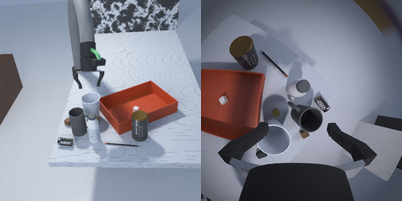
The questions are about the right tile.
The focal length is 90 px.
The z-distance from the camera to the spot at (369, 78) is 1.39 m.
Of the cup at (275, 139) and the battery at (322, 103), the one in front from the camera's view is the cup.
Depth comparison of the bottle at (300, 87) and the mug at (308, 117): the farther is the mug.
